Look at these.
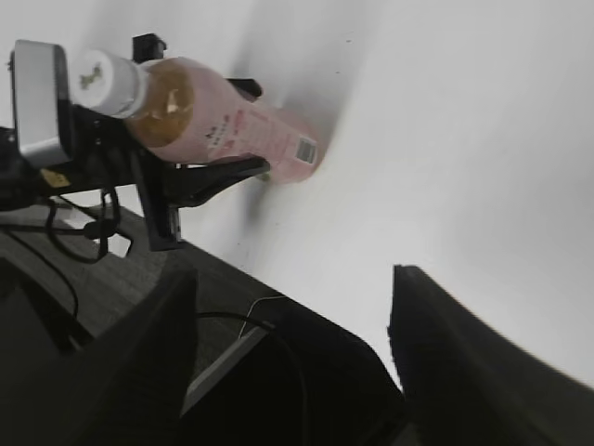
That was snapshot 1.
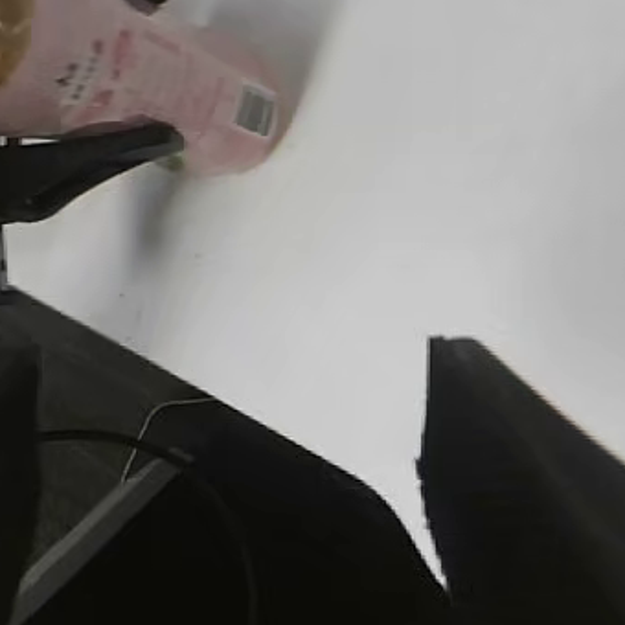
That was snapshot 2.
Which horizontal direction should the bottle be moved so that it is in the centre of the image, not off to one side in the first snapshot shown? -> right
